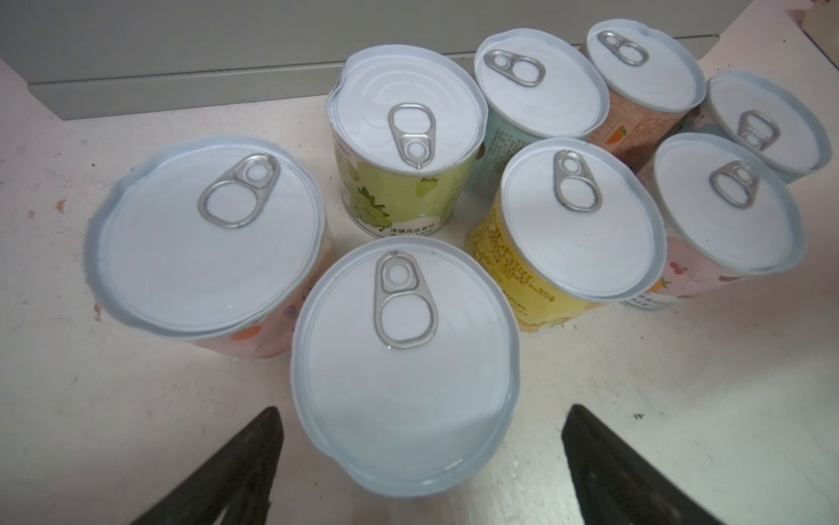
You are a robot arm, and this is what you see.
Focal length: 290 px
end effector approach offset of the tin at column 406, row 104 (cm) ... 9.0
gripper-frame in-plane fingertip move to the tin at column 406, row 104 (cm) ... 0.5 to the left, 8.6 up
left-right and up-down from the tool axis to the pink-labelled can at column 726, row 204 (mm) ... 150 to the right, 45 up
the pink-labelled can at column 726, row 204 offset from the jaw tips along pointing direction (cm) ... 7.5
